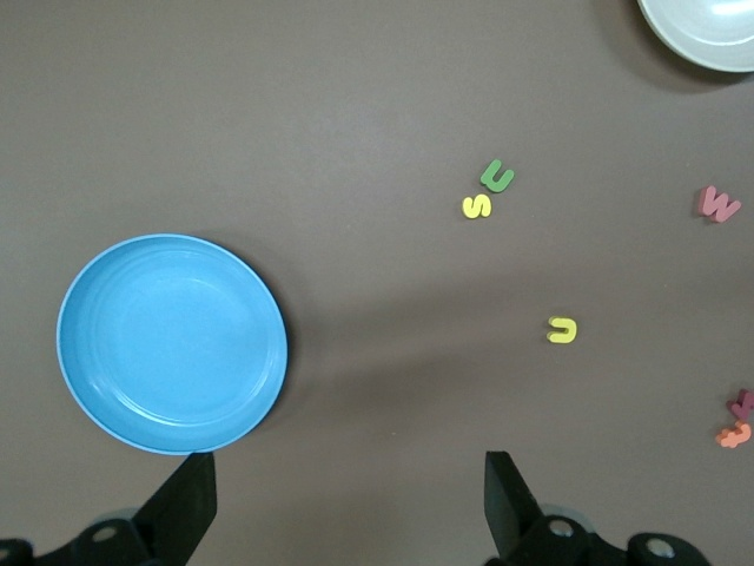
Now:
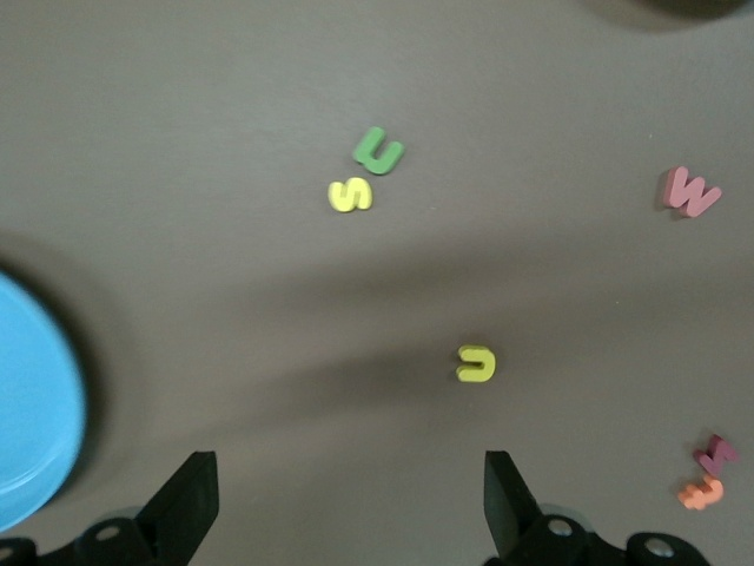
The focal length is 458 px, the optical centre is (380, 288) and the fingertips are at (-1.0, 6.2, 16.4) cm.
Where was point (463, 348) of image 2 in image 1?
[552, 318]
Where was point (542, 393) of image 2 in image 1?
[611, 352]
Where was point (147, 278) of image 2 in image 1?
[330, 265]
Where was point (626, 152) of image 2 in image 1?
[670, 176]
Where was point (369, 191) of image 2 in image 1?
[489, 204]
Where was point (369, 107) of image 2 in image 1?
[490, 145]
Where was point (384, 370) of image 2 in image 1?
[494, 335]
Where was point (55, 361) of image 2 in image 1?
[270, 321]
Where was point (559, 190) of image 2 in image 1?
[622, 203]
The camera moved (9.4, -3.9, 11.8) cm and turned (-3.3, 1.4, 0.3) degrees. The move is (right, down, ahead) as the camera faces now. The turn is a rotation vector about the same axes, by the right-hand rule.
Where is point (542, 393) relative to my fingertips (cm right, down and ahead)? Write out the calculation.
Match in image 1: (611, 352)
Lens distortion: small
With the camera's turn undone = (611, 352) rotated by (3.3, -1.4, -0.3) degrees = (596, 324)
Disparity in y = 324 - 393 = -69 px
Pixels from centre = 324 - 288 = 36 px
Depth = (focal length * move down - pixels from centre * move ahead) / disparity = (458 * (-3.9) - 36 * 11.8) / (-69) = (-1786.2 - 424.8) / (-69) = -2211 / (-69) = 32.0 cm
Right of the camera = (x - centre x) * depth / focal length = (542 - 380) * 32.0 / 458 = 11.3 cm
Down from the camera = (y - centre y) * depth / focal length = (393 - 288) * 32.0 / 458 = 7.3 cm
Offset = (right, down, depth) - fingertips = (11.3, 7.3, 32.0) - (-1.0, 6.2, 16.4) = (12.3, 1.1, 15.6) cm
Between the fingers? no
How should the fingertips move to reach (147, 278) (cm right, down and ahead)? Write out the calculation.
Match in image 1: (330, 265)
Lens distortion: small
With the camera's turn undone = (330, 265) rotated by (3.3, -1.4, -0.3) degrees = (318, 239)
Disparity in x = 318 - 147 = 171 px
Pixels from centre = 318 - 380 = -62 px
Depth = (focal length * move right - pixels from centre * move ahead) / disparity = (458 * 9.4 - (-62) * 11.8) / 171 = (4305.2 - (-731.6)) / 171 = 5036.8 / 171 = 29.5 cm
Right of the camera = (x - centre x) * depth / focal length = (147 - 380) * 29.5 / 458 = -15.0 cm
Down from the camera = (y - centre y) * depth / focal length = (278 - 288) * 29.5 / 458 = -0.6 cm
Offset = (right, down, depth) - fingertips = (-15.0, -0.6, 29.5) - (-1.0, 6.2, 16.4) = (-14.0, -6.8, 13.1) cm
Between the fingers? no
